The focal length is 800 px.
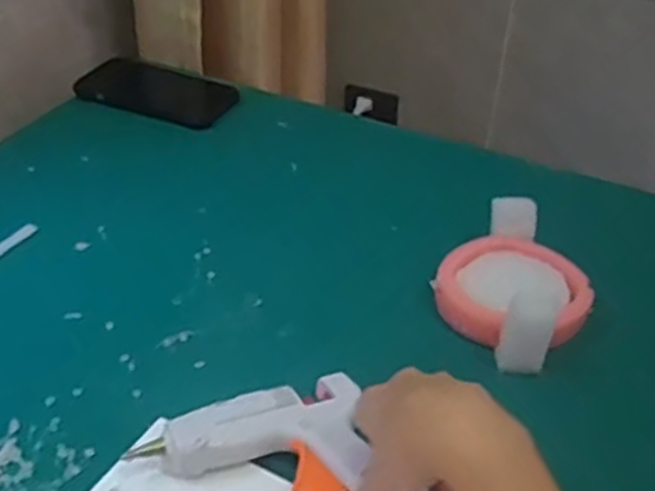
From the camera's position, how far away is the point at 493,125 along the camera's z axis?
1.160 metres

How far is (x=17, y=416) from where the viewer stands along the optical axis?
0.478m

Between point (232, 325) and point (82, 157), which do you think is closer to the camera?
point (232, 325)

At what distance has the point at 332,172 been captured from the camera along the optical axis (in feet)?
2.299

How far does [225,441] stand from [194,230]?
238mm

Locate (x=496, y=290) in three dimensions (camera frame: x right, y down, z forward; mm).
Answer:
(114, 31, 542)

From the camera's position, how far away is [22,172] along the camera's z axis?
27.00 inches

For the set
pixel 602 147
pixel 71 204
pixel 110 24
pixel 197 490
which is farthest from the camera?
pixel 602 147

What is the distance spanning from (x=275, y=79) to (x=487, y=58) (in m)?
0.328

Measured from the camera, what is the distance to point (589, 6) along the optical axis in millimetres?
980

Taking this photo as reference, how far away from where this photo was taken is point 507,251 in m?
0.575

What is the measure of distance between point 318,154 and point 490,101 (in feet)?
1.638

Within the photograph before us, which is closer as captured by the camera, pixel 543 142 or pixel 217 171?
pixel 217 171

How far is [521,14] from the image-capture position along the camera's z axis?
3.408ft

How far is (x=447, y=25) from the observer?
110.0 cm

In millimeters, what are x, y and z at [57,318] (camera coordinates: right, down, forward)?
(-183, 49, 545)

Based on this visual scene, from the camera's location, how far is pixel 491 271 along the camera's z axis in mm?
558

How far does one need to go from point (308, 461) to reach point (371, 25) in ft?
2.704

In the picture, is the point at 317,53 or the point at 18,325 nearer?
the point at 18,325

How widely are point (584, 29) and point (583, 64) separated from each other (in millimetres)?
51

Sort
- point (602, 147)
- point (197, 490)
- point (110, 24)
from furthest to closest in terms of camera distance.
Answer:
point (602, 147) → point (110, 24) → point (197, 490)

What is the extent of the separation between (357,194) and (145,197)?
0.177 metres

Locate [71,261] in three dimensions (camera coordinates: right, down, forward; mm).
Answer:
(-189, 12, 592)
